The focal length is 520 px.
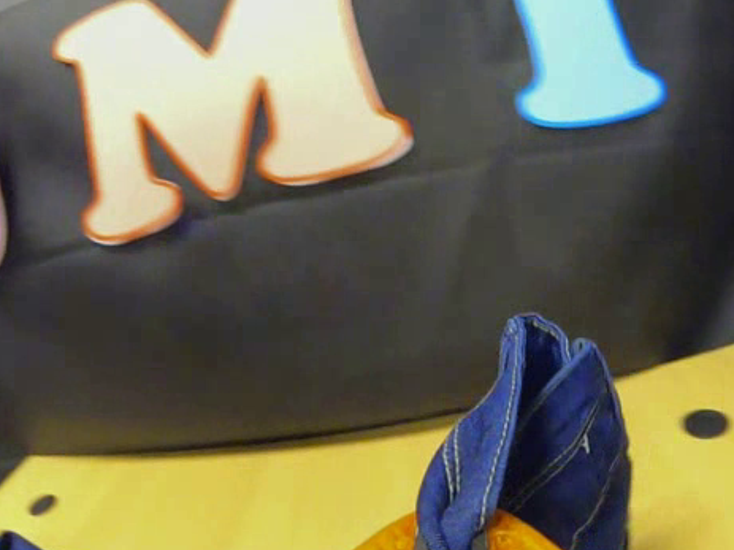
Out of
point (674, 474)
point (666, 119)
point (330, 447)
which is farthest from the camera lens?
point (330, 447)

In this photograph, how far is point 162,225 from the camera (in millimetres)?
513

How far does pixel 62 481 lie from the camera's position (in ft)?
1.901

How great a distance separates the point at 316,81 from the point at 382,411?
40.1cm

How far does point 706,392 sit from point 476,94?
1.432ft

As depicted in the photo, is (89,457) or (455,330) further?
(89,457)

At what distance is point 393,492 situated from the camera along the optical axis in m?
0.455

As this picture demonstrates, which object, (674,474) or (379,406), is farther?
(379,406)

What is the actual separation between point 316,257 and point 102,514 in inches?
17.28

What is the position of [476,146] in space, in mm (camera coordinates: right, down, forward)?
(102, -141, 473)

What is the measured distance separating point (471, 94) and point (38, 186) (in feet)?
1.616

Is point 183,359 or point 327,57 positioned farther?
point 183,359

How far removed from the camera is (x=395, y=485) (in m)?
0.463

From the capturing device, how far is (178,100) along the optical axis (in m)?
0.486

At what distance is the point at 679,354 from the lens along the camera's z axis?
527mm

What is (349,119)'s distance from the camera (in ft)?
1.575

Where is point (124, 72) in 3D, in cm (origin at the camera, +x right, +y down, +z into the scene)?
(-27.5, -25.1, 48.1)

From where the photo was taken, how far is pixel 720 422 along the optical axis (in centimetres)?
40.7

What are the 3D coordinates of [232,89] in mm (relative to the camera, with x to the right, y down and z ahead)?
(-142, -213, 482)

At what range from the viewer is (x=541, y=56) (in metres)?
0.451

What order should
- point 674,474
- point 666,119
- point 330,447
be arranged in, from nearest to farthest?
point 674,474, point 666,119, point 330,447

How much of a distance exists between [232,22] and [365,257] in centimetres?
31.8

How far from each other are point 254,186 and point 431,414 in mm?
337
